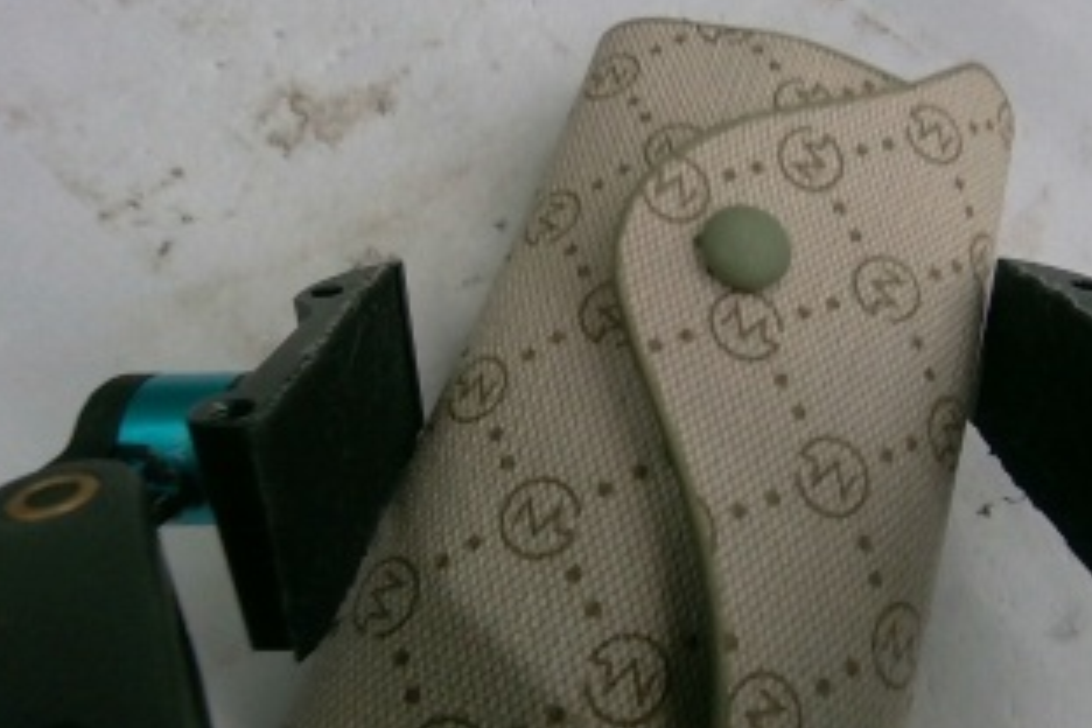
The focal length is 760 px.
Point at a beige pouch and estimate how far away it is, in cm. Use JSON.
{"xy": [638, 600], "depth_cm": 7.4}
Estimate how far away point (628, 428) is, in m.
0.08
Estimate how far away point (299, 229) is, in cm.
11.6
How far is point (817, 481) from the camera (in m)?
0.08
